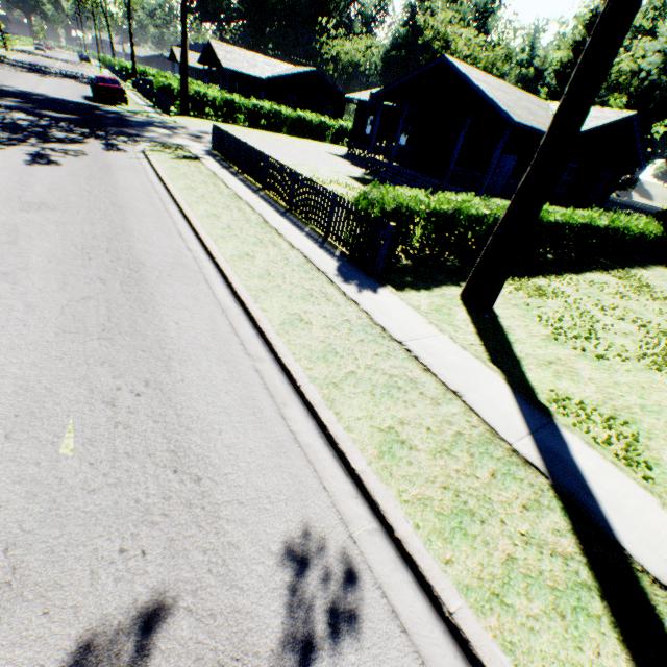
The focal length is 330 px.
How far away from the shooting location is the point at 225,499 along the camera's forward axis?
10.0ft

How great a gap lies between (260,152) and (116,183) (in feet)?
17.4

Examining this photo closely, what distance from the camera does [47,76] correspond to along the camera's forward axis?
32.8m

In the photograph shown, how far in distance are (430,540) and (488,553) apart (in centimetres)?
54

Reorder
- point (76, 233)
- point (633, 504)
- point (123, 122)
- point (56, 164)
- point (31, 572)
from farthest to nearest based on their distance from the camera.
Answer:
1. point (123, 122)
2. point (56, 164)
3. point (76, 233)
4. point (633, 504)
5. point (31, 572)

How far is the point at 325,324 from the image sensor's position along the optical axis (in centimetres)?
571

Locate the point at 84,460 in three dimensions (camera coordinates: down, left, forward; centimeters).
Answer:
(117, 230, 308)

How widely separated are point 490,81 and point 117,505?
2418 centimetres

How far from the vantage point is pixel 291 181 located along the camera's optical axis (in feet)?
36.5

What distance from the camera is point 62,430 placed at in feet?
10.7

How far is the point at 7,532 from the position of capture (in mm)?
2518

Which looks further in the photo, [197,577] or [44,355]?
[44,355]

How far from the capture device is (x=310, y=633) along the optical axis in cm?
242

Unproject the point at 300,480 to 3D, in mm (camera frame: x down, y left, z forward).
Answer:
(1493, 332, 3377)

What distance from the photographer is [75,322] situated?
458cm

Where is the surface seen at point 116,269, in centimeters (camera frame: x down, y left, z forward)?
(-114, 388, 595)

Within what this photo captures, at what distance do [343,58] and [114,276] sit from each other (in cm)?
9817

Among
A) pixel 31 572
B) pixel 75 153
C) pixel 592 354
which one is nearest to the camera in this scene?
pixel 31 572

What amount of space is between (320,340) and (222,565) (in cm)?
324

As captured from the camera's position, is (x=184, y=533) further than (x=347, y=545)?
No

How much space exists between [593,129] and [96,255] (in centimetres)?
2429

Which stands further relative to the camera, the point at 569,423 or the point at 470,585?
the point at 569,423

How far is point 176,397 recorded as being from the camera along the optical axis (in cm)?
390
